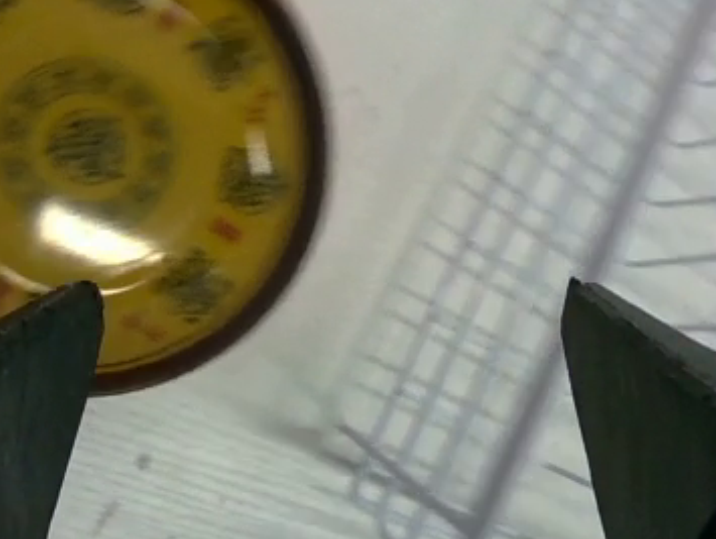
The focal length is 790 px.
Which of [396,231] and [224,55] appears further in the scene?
[396,231]

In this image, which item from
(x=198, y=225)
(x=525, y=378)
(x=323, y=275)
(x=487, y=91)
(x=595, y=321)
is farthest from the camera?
(x=525, y=378)

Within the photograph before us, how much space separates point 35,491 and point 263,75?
0.568ft

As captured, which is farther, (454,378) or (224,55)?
(454,378)

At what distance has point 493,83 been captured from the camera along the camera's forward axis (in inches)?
12.83

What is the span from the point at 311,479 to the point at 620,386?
0.209 metres

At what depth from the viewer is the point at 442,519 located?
336 millimetres

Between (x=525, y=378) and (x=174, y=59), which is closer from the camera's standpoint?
(x=174, y=59)

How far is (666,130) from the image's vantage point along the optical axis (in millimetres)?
370

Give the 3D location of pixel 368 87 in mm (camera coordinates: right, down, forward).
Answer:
(4, -71, 302)

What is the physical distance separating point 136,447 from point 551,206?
0.645ft

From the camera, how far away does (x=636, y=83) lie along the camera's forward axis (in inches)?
14.14

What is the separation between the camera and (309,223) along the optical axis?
0.893 feet

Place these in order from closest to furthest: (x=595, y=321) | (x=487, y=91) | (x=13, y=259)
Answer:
(x=595, y=321)
(x=13, y=259)
(x=487, y=91)

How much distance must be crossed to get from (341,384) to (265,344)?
0.036 m

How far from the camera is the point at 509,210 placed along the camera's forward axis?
0.336m

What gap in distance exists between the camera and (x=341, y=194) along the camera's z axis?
302 millimetres

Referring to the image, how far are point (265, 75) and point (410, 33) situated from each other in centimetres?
7.4

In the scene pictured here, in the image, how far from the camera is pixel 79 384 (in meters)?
0.140

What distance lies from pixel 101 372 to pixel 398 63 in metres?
0.160

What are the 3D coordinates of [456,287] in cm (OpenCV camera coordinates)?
(4.1, 0.7, 32.8)

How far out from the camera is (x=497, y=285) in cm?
33.6

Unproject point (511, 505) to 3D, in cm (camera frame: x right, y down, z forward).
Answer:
(6.7, 10.3, 35.1)
